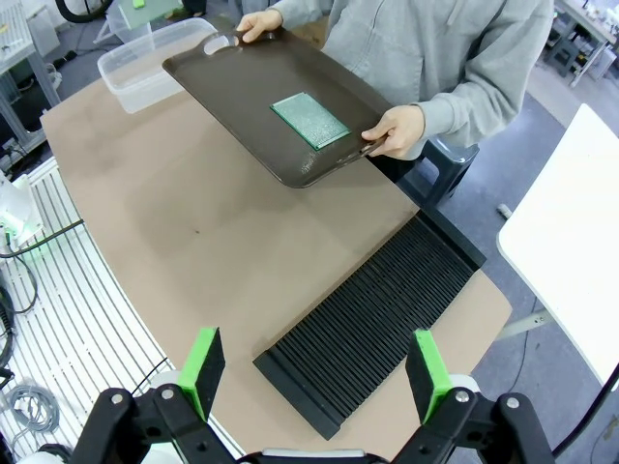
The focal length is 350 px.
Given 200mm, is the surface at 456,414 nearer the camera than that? Yes.
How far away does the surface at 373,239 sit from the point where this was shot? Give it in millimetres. 711
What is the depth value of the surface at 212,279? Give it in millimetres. 630
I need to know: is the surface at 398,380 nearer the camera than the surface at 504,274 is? Yes.
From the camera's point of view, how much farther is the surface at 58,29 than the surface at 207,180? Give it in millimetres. 1273
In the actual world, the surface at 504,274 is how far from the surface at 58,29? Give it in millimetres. 3770
